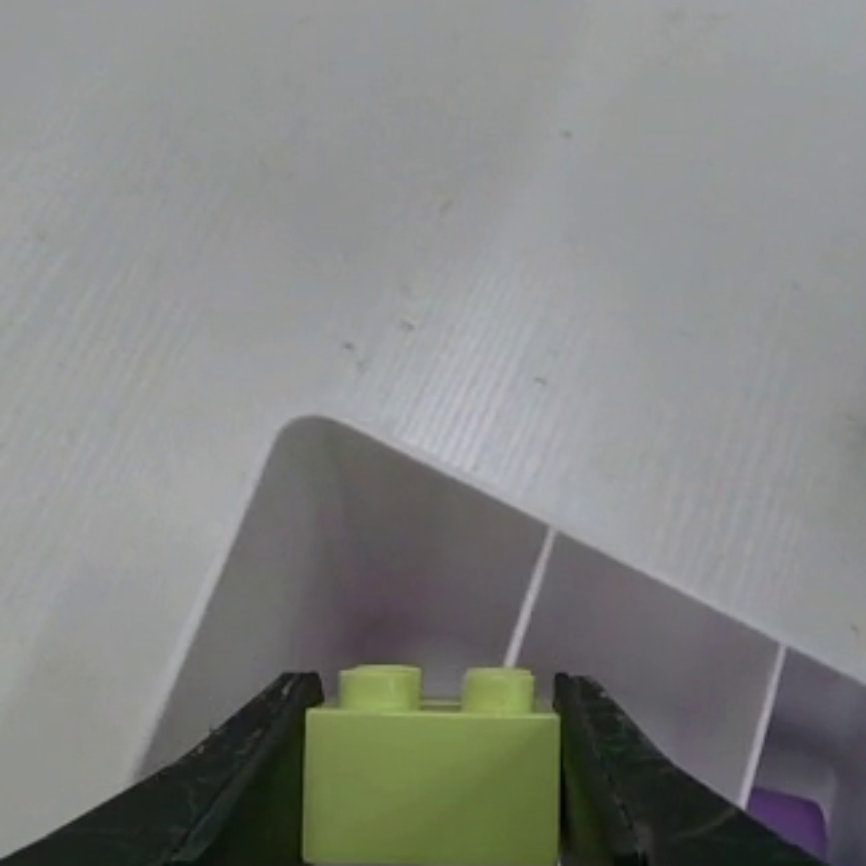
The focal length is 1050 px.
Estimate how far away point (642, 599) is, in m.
0.206
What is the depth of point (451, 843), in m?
0.129
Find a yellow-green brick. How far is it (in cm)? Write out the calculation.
Pixel: (416, 784)
Edges: (431, 703), (431, 864)
Size in the image = 864 − 703 = 161 px
Actual size ≈ 2.0 cm
Distance from the camera = focal length × actual size / size in the image = 1050 × 2.0 / 161 = 13.0 cm
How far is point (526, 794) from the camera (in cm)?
12.9
